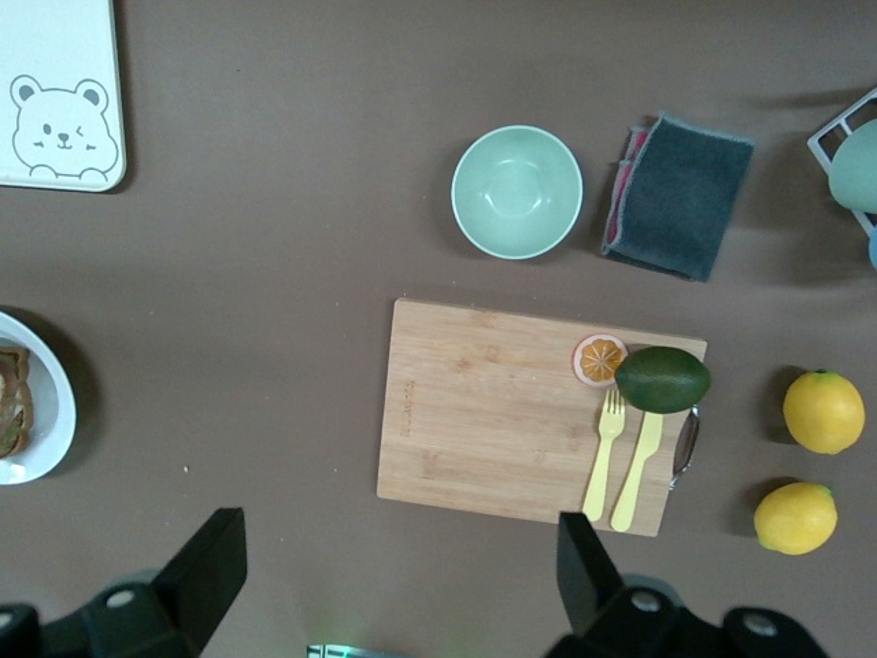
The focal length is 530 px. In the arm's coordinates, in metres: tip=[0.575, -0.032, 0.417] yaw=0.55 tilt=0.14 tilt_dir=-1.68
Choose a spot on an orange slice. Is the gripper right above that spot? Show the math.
Orange slice: pixel (600, 352)
Where the gripper would land: (460, 299)
Offset right in the picture: about 0.147 m
Offset up in the picture: about -0.054 m
Picture right, in the arm's axes = (cos(yaw), sin(yaw)) = (cos(0.55), sin(0.55)) = (0.853, 0.523)
Picture up, in the arm's axes = (-sin(yaw), cos(yaw)) = (-0.523, 0.853)
Move = offset right * picture right + offset up * picture up = 0.147 * (0.853, 0.523) + (-0.054) * (-0.523, 0.853) = (0.154, 0.031) m
Goal = tip + move = (0.575, -0.032) + (0.154, 0.031) = (0.729, -0.001) m
Length of the move = sqrt(0.154^2 + 0.031^2) = 0.157 m
Lined up (within 0.02 m)? 0.157 >= 0.02, so no
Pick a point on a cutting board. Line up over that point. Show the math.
Cutting board: pixel (488, 432)
Where the gripper would land: (460, 299)
Offset right in the picture: about 0.030 m
Offset up in the picture: about -0.148 m
Picture right, in the arm's axes = (cos(yaw), sin(yaw)) = (cos(0.55), sin(0.55)) = (0.853, 0.523)
Picture up, in the arm's axes = (-sin(yaw), cos(yaw)) = (-0.523, 0.853)
Move = offset right * picture right + offset up * picture up = 0.030 * (0.853, 0.523) + (-0.148) * (-0.523, 0.853) = (0.103, -0.111) m
Goal = tip + move = (0.575, -0.032) + (0.103, -0.111) = (0.678, -0.143) m
Length of the move = sqrt(0.103^2 + (-0.111)^2) = 0.151 m
Lined up before the move (within 0.02 m)? 0.151 >= 0.02, so no
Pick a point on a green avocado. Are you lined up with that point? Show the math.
Green avocado: pixel (662, 380)
Where the gripper would land: (460, 299)
Offset right in the picture: about 0.194 m
Offset up in the picture: about -0.065 m
Picture right, in the arm's axes = (cos(yaw), sin(yaw)) = (cos(0.55), sin(0.55)) = (0.853, 0.523)
Picture up, in the arm's axes = (-sin(yaw), cos(yaw)) = (-0.523, 0.853)
Move = offset right * picture right + offset up * picture up = 0.194 * (0.853, 0.523) + (-0.065) * (-0.523, 0.853) = (0.199, 0.046) m
Goal = tip + move = (0.575, -0.032) + (0.199, 0.046) = (0.774, 0.014) m
Length of the move = sqrt(0.199^2 + 0.046^2) = 0.204 m
Lined up (within 0.02 m)? 0.204 >= 0.02, so no
